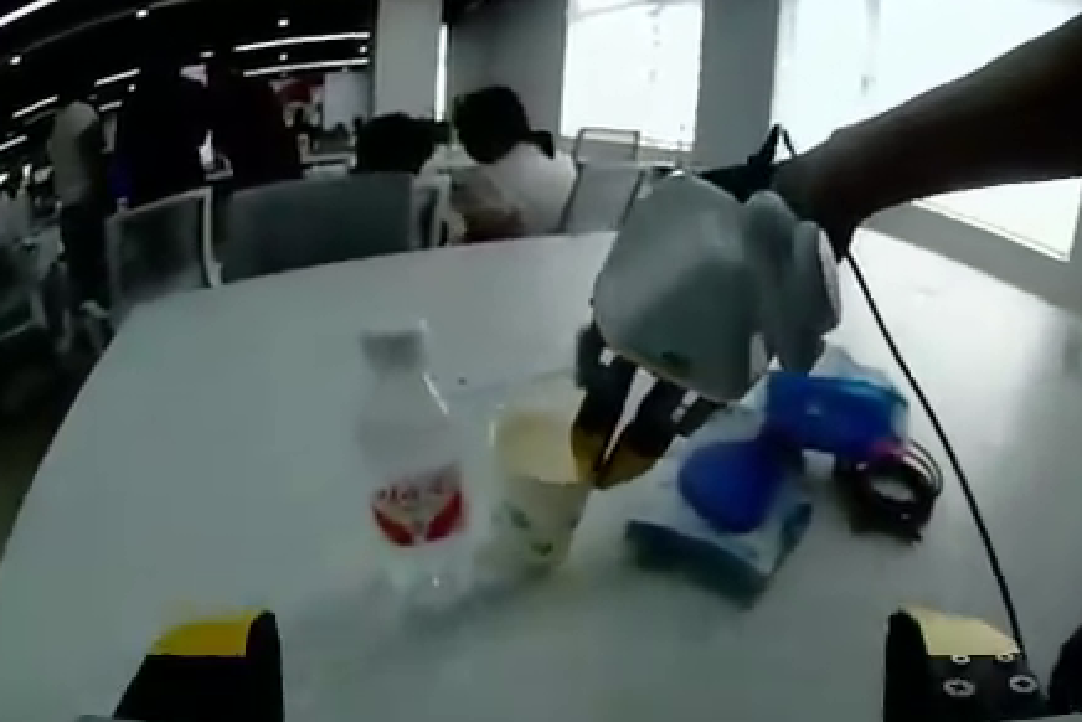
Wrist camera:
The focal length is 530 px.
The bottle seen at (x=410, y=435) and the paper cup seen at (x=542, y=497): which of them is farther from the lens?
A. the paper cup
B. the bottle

A

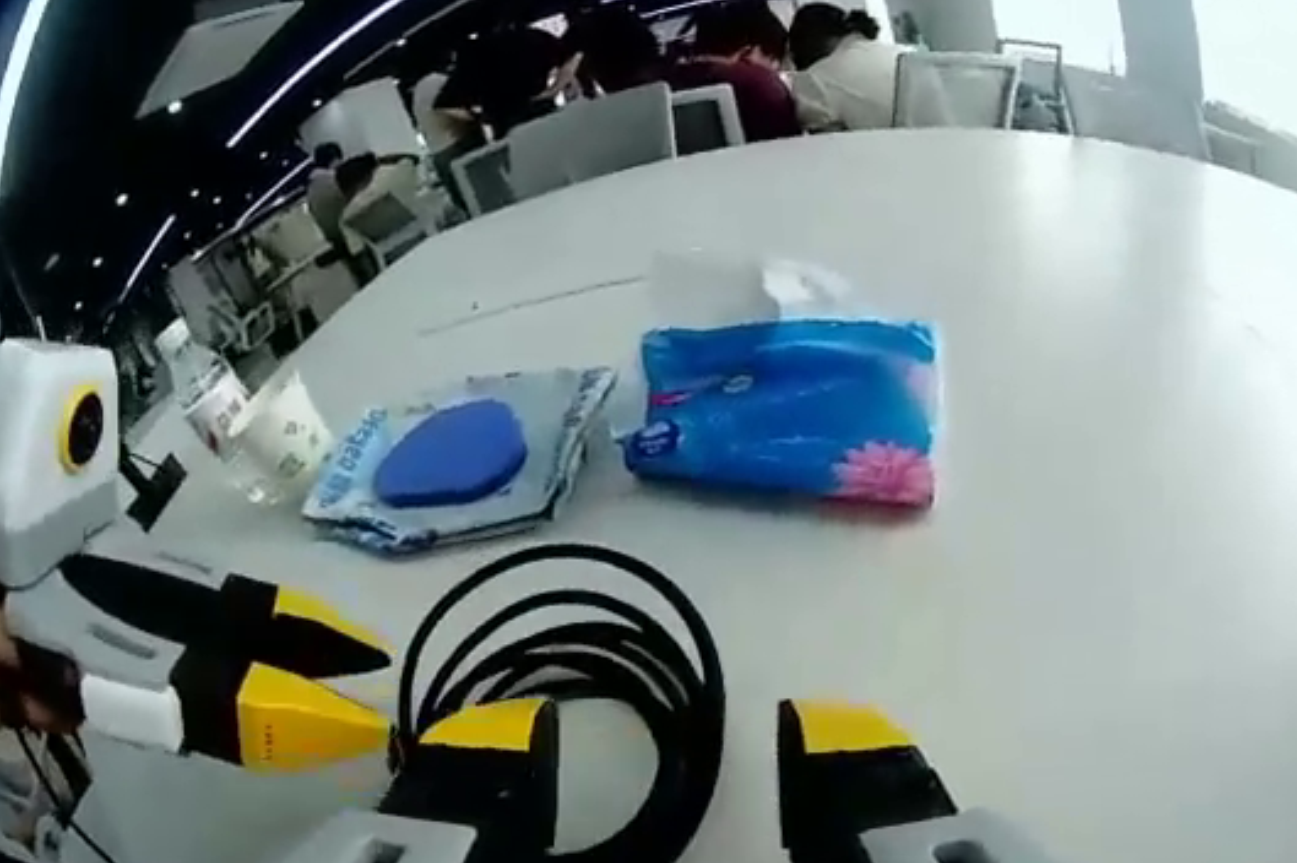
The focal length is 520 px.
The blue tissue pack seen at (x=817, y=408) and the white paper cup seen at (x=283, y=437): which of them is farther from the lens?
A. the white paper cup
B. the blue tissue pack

A

